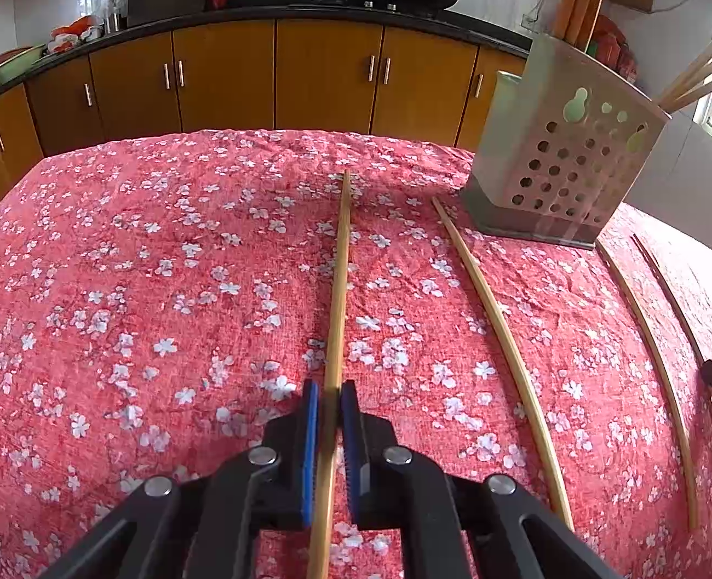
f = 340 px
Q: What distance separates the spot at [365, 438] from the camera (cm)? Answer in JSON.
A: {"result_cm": 8.6}
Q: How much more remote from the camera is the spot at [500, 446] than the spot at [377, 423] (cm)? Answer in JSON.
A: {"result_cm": 2.6}
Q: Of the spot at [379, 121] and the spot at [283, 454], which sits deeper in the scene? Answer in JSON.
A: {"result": "spot at [379, 121]"}
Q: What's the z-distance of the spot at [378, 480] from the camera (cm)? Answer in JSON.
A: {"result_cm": 7.3}
